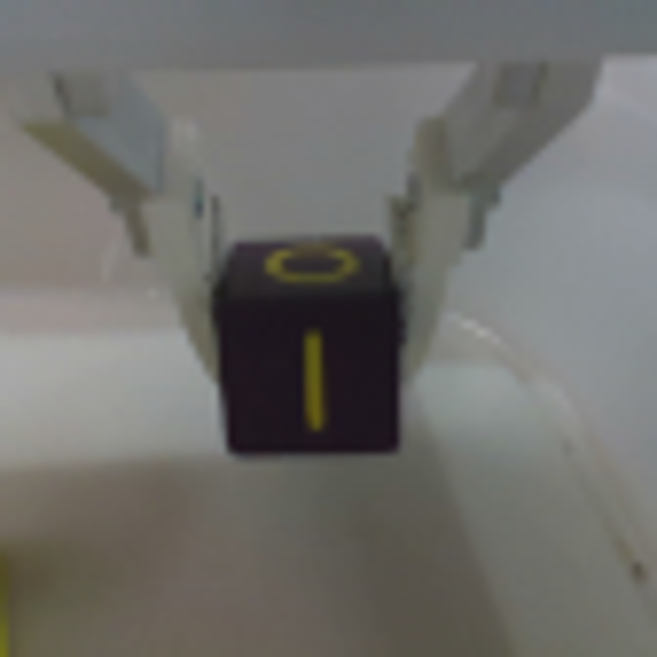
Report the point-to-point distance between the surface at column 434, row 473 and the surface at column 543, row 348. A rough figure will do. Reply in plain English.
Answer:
As the crow flies, the surface at column 434, row 473 to the surface at column 543, row 348 is 7 cm.
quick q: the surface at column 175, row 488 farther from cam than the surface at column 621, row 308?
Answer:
no
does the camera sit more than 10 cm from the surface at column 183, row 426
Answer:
yes
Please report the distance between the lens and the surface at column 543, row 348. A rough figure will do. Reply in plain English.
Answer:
The surface at column 543, row 348 has a depth from the camera of 27 cm.
